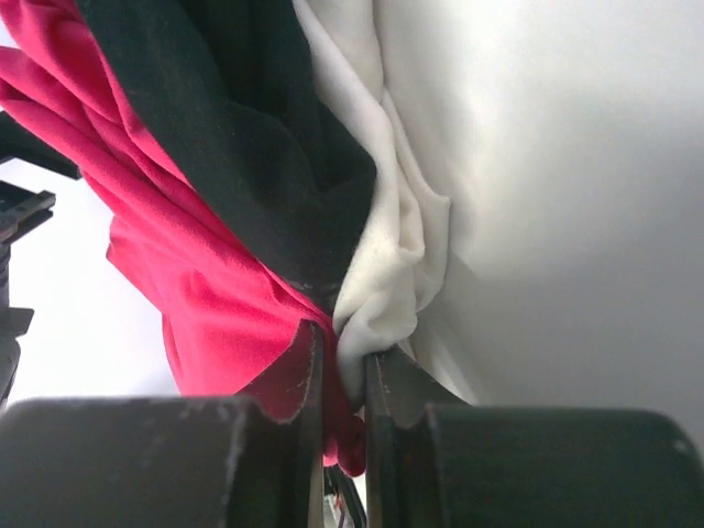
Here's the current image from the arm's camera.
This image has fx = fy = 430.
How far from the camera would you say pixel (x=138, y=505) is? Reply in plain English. Roughly 0.029 meters.
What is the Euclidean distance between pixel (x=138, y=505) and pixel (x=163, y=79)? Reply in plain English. Best guess: 0.091 meters.
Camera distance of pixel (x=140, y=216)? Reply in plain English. 0.146 meters or so.
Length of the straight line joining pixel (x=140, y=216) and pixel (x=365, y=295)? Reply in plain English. Best guess: 0.090 meters.
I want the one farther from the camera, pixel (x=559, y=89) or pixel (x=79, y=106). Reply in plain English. Pixel (x=79, y=106) is further.
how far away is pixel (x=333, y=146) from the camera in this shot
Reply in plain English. Maybe 0.102 meters.
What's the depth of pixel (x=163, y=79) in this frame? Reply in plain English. Pixel (x=163, y=79) sits about 0.094 meters away.
